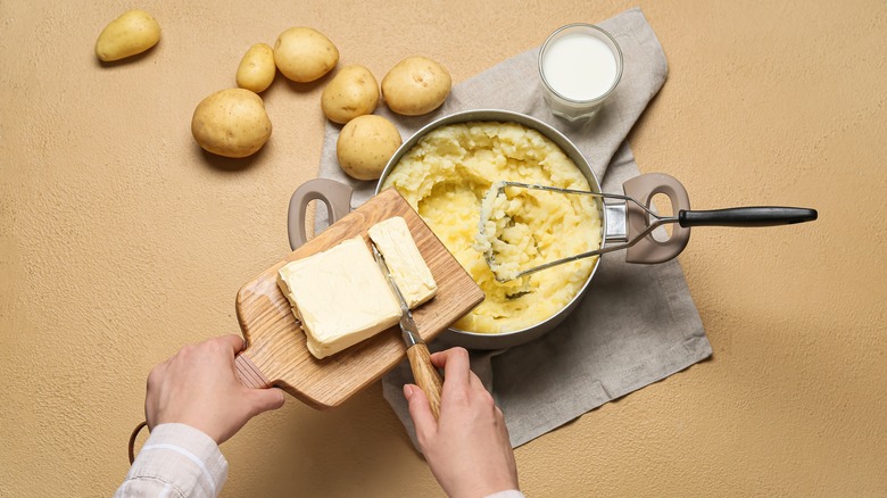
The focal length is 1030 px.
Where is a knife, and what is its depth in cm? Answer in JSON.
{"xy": [414, 343], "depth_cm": 82.8}
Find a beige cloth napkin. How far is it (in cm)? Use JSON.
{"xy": [620, 291], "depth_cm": 99.6}
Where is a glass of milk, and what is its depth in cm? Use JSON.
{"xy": [579, 69], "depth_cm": 100.3}
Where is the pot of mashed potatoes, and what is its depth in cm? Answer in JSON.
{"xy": [527, 222], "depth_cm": 97.1}
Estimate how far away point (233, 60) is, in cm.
104.3
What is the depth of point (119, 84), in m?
1.044
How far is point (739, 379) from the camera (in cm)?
99.6
